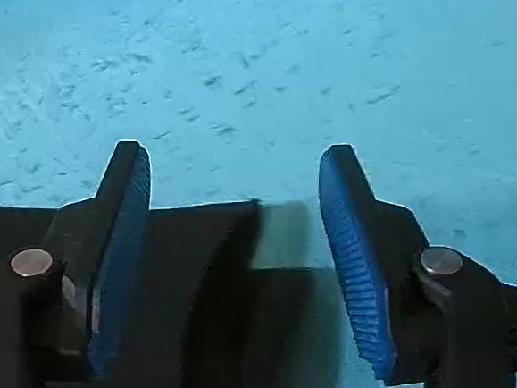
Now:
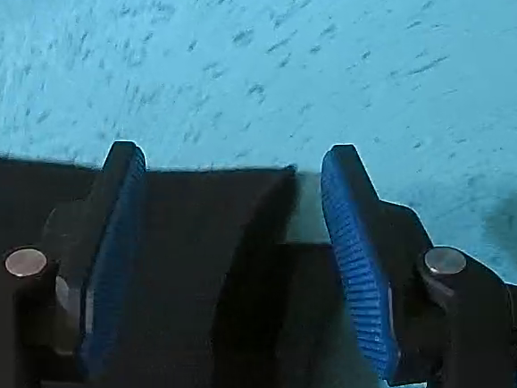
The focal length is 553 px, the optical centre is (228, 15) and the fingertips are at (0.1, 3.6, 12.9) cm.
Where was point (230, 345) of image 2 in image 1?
[201, 361]
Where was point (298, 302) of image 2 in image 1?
[261, 321]
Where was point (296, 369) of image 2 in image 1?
[257, 383]
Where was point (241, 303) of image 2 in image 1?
[211, 327]
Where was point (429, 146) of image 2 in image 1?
[395, 166]
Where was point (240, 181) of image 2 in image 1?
[211, 215]
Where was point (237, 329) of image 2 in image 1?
[207, 347]
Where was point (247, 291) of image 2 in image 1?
[217, 315]
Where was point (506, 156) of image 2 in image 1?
[480, 167]
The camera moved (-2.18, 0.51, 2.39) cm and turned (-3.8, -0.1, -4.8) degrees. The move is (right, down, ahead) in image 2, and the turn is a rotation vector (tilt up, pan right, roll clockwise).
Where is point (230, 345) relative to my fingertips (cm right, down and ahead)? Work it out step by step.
In image 1: (201, 361)
Lens distortion: too large to triangulate
Estimated depth ≈ 18.1 cm
Right of the camera ≈ 0.1 cm
Down from the camera ≈ 12.4 cm
From the fingertips = (right, down, depth) - fingertips = (0.1, 12.4, 18.1) - (0.1, 3.6, 12.9) = (0.0, 8.8, 5.2) cm
Is that point where the fingertips would close? no
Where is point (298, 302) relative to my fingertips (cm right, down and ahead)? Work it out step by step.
In image 1: (261, 321)
Lens distortion: too large to triangulate
Estimated depth ≈ 19.5 cm
Right of the camera ≈ 2.7 cm
Down from the camera ≈ 11.2 cm
From the fingertips = (right, down, depth) - fingertips = (2.7, 11.2, 19.5) - (0.1, 3.6, 12.9) = (2.6, 7.6, 6.6) cm
Is that point where the fingertips would close? no
